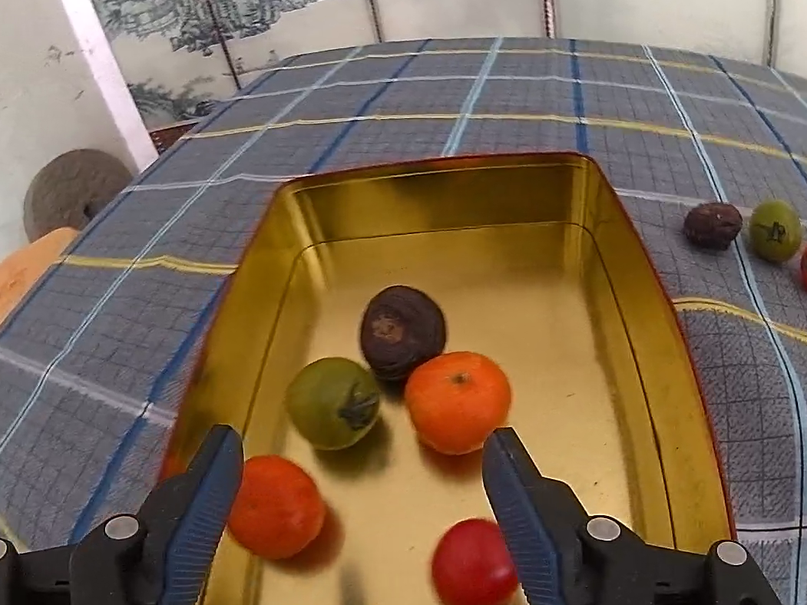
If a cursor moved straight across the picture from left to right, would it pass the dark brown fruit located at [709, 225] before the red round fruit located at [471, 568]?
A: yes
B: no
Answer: B
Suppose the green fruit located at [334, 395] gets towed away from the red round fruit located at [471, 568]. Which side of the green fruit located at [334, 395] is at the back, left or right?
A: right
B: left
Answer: A
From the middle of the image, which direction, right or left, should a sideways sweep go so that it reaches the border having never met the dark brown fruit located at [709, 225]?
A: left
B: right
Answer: A
